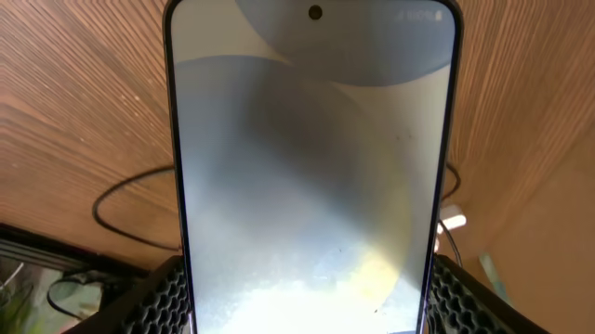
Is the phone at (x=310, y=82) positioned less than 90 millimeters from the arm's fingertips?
yes
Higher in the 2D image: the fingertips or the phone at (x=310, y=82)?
the phone at (x=310, y=82)
